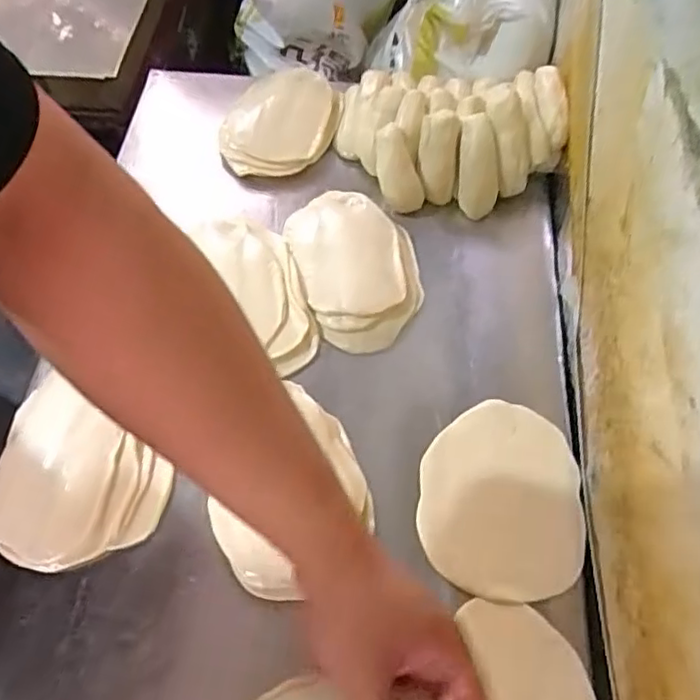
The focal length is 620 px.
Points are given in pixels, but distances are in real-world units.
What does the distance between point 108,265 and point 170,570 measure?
1.236ft

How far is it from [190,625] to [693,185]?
0.57 meters

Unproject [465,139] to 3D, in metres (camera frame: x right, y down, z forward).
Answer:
(0.147, -0.269, 0.784)

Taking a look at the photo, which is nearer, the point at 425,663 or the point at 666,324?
the point at 425,663

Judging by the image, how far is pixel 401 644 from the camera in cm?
38.6

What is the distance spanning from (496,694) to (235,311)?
42.6 centimetres

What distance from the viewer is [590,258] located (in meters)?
0.67

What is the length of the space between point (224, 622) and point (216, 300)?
14.17 inches

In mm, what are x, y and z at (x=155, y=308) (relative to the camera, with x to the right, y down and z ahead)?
(-106, -23, 335)

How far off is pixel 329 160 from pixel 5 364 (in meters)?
0.90

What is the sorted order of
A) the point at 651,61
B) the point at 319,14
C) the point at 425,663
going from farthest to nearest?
1. the point at 319,14
2. the point at 651,61
3. the point at 425,663

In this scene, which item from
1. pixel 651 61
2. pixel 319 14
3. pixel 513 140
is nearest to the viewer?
pixel 651 61

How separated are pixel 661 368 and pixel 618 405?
8.6 cm

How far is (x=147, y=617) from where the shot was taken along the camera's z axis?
1.896 ft

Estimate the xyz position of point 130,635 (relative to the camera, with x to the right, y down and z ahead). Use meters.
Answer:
(-0.198, 0.257, 0.568)

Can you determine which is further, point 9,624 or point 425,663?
point 9,624

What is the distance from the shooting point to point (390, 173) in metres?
0.82

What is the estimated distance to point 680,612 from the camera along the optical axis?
1.496ft

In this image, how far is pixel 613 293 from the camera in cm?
61.9

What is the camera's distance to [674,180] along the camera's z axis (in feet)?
1.67

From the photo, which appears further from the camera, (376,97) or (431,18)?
(431,18)

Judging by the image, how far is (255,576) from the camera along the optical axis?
594 mm

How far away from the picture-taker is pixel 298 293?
2.377ft
